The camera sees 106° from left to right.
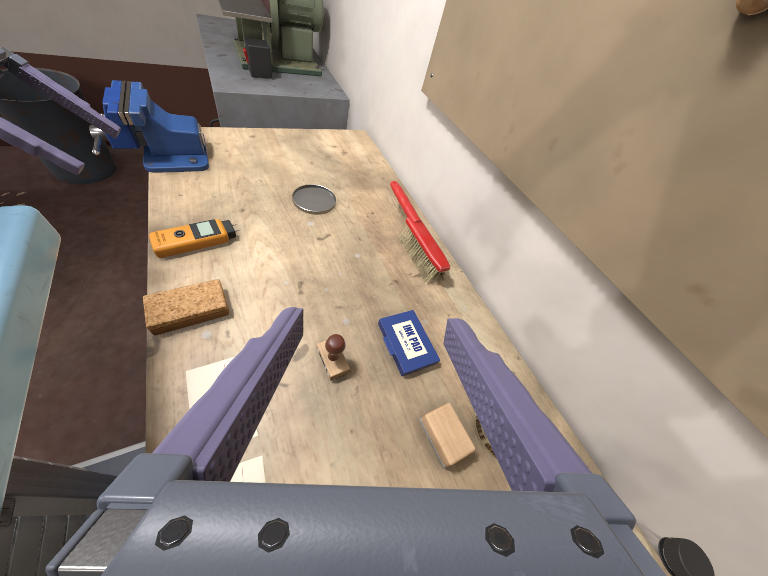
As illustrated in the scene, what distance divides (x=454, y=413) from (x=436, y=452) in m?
0.062

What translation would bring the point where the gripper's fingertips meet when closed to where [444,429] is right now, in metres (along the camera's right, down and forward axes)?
(0.095, 0.188, 0.264)

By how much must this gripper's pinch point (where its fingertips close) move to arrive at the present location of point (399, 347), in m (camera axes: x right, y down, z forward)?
(0.032, 0.083, 0.346)

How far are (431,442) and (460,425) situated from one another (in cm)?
5.1

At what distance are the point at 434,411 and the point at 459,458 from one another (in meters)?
0.069

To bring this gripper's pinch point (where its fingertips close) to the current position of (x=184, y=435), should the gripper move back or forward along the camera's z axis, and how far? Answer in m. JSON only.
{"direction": "back", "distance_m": 0.093}

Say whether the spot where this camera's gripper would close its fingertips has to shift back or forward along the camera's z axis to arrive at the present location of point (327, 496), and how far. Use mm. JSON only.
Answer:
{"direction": "back", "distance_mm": 114}

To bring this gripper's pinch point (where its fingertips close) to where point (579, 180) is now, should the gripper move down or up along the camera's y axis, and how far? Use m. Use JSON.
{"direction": "up", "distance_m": 0.170}

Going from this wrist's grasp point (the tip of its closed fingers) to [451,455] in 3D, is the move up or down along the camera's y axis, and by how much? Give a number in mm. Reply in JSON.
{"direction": "down", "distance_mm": 215}

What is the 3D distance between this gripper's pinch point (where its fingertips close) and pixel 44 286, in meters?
0.340

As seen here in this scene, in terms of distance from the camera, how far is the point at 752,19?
0.250 metres

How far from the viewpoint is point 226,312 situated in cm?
49.0

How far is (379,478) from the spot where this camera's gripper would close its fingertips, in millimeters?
342

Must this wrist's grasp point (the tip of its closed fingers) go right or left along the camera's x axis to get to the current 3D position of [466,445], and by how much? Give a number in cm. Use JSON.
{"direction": "right", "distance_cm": 12.5}

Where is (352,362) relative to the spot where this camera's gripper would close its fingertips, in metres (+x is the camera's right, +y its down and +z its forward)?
(-0.049, 0.106, 0.331)

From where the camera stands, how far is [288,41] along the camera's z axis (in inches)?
42.08

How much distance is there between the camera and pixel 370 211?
2.458 ft

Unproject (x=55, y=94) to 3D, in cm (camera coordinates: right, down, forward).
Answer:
(-42.6, -25.1, 37.7)

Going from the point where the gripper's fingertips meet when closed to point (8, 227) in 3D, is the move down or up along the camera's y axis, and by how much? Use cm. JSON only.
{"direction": "up", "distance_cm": 7.8}

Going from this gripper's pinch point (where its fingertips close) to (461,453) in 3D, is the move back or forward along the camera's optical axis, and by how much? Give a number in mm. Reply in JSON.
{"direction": "forward", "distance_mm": 250}
